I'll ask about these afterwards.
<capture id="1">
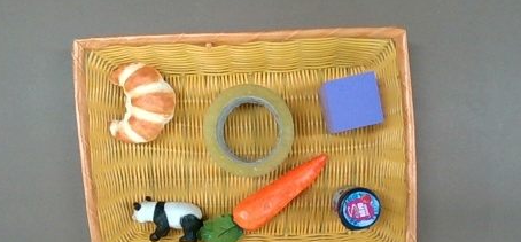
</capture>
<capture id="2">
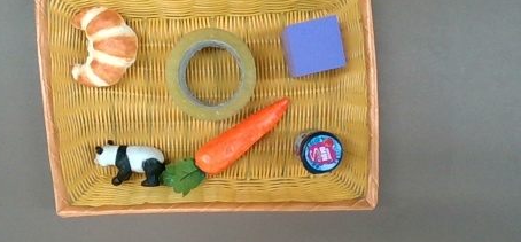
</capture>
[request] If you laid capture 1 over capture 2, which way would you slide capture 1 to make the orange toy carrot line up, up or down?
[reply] up
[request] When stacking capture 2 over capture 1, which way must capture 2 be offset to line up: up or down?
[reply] down
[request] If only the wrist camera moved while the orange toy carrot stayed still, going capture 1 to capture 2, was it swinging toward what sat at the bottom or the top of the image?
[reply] the bottom
